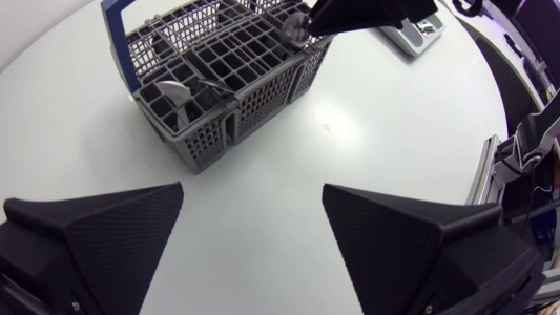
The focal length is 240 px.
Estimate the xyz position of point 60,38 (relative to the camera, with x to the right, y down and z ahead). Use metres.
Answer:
(-0.477, -0.248, 0.302)

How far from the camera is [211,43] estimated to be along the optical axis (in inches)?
8.15

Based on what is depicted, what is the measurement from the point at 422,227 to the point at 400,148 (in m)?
0.336

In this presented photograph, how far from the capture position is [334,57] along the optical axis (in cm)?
38.5

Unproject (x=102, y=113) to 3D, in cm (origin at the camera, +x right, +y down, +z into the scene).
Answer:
(-26.2, -5.8, 27.8)

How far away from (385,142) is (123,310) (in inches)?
14.46

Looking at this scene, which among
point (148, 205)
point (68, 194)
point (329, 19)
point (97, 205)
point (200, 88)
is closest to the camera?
point (97, 205)

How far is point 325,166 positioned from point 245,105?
0.145 m

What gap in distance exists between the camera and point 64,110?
264 mm

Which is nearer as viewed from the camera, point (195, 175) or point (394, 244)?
point (394, 244)

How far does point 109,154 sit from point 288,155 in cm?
24.4

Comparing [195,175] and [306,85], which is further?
[306,85]

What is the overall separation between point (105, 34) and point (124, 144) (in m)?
0.260

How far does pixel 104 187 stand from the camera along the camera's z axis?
0.249 meters

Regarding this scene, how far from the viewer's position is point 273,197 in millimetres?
288

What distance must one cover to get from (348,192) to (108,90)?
0.372 metres

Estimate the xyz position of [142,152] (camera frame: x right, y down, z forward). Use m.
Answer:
(-0.179, -0.002, 0.274)

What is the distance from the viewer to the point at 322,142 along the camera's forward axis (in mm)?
325

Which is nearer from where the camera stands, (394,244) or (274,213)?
(394,244)

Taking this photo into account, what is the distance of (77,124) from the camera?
26.4cm

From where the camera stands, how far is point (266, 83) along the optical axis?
21.8cm

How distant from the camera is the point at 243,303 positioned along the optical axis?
0.240 meters

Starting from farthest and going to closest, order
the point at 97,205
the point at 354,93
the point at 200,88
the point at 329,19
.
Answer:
the point at 354,93
the point at 200,88
the point at 329,19
the point at 97,205
